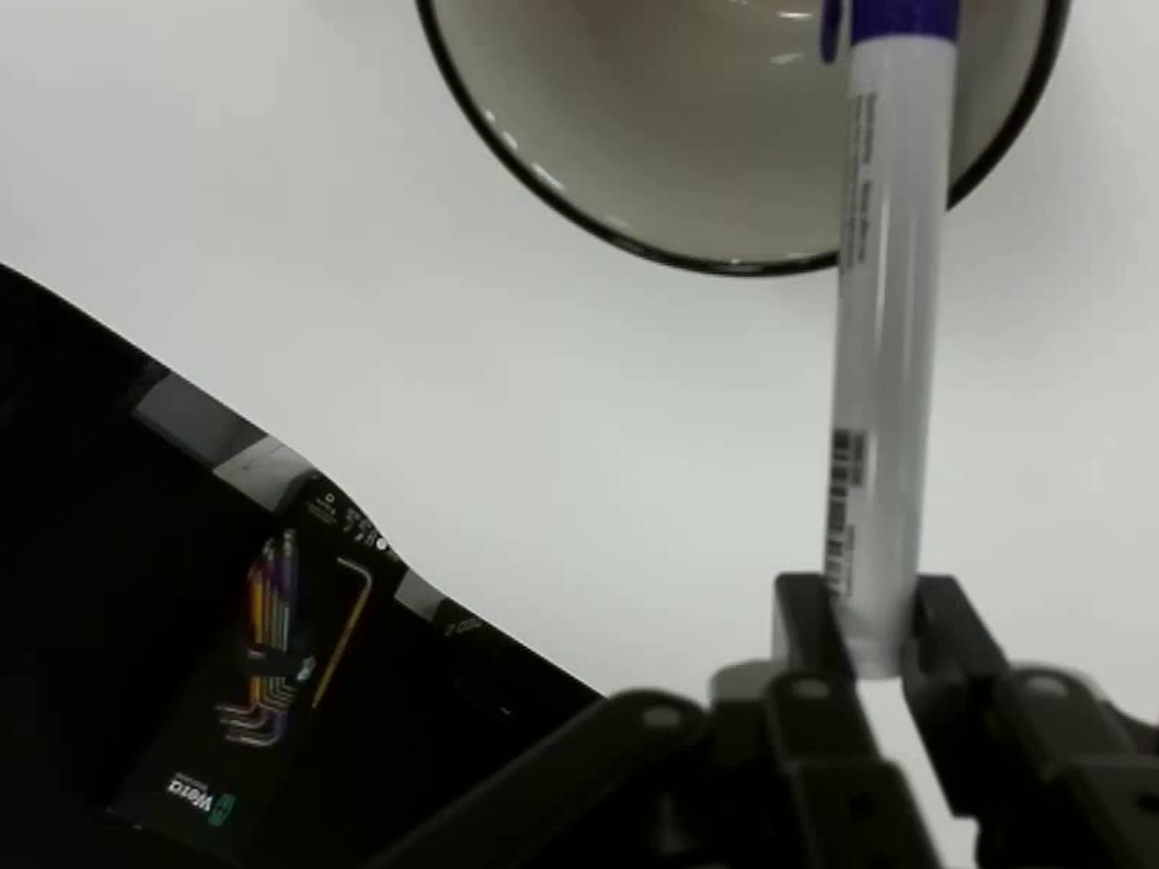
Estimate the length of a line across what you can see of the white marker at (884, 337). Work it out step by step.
Actual size ≈ 1.4 cm
Edge pixels: (837, 335), (933, 340)
Size in pixels = sqrt((933 - 837)^2 + (340 - 335)^2) = 96 px
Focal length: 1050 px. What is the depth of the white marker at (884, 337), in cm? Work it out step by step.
Depth = focal length * actual size / size in pixels = 1050 * 1.4 / 96 = 15.3 cm
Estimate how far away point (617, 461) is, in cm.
37.9
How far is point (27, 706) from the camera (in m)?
0.595
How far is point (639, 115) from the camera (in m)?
0.207
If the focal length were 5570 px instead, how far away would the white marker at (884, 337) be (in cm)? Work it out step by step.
Depth = focal length * actual size / size in pixels = 5570 * 1.4 / 96 = 81.2 cm
